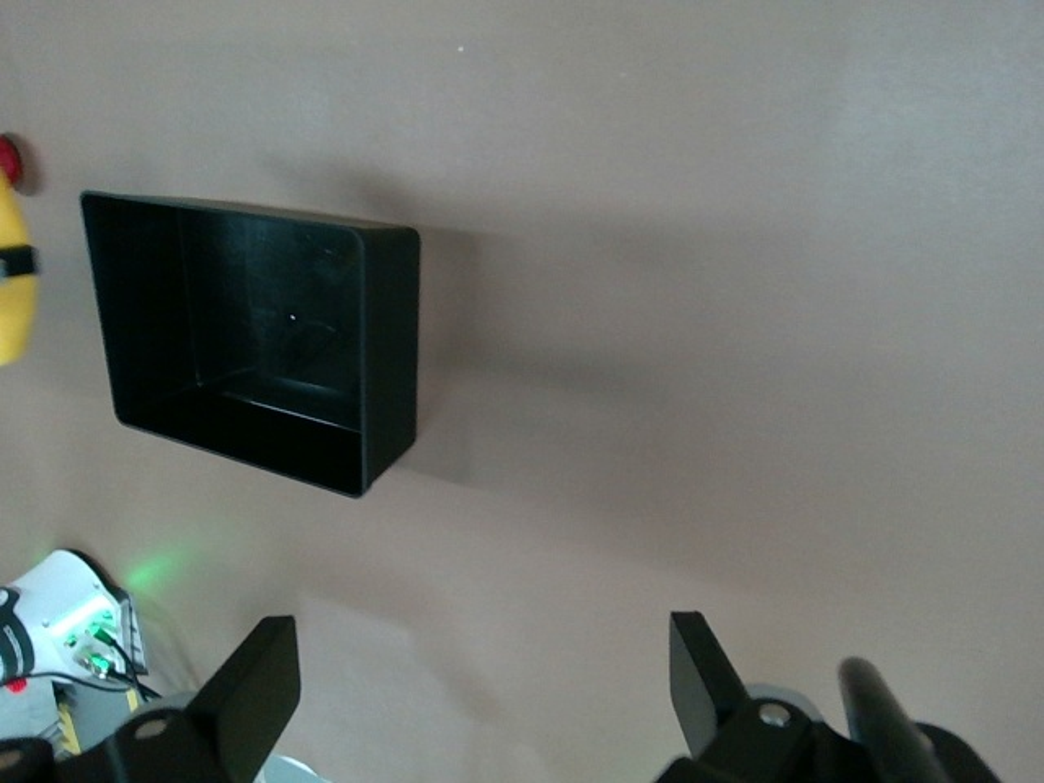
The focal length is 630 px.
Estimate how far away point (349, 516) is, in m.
0.722
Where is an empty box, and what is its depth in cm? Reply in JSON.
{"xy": [385, 361], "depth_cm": 53.3}
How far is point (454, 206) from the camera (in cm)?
55.2
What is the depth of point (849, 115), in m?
0.419
